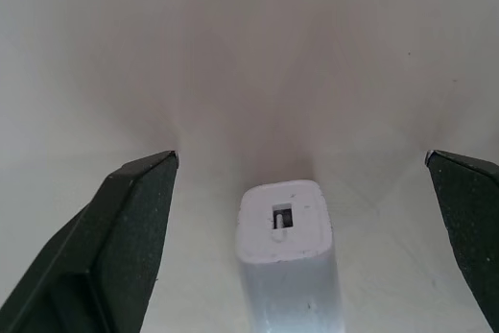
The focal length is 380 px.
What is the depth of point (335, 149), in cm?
10.7
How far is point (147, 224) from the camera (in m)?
0.079
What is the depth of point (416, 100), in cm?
10.3
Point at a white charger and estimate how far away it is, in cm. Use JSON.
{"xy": [283, 232], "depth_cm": 9.3}
